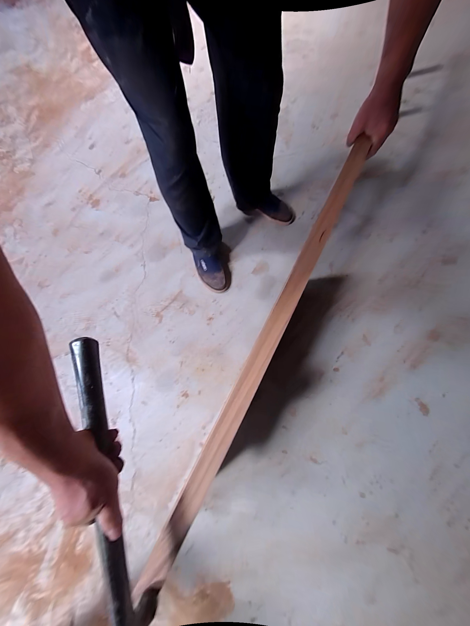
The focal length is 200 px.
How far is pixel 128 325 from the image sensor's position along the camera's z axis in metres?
0.781

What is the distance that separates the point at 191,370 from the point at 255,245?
0.559 m

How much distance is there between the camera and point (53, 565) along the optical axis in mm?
593

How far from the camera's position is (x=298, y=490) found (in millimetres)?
624

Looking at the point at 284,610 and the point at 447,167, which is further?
the point at 447,167

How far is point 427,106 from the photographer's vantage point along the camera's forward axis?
1.000 m

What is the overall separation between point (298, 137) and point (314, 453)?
136.2 centimetres

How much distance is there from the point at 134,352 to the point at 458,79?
1.976 meters

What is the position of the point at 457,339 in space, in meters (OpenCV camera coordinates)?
(0.829, 0.098, 0.760)

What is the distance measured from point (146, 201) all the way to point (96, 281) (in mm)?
426

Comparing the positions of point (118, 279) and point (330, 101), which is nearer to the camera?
point (118, 279)

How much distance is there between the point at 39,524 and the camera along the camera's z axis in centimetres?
62.3

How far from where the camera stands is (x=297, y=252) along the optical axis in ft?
2.744

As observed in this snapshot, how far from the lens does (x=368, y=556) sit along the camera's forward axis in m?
0.578

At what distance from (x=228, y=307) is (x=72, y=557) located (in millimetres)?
891

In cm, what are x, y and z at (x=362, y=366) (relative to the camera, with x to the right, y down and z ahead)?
(44.6, 18.8, 71.1)

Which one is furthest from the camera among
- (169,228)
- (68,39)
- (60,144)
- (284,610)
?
(68,39)

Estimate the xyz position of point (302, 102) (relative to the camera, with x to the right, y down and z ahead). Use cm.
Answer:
(33.6, -104.7, 101.0)

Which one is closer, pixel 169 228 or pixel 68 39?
pixel 169 228

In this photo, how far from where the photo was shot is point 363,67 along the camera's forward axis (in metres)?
0.934

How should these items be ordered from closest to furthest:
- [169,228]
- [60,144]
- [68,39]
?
[169,228]
[60,144]
[68,39]

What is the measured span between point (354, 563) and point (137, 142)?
6.046 ft

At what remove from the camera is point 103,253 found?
873 mm
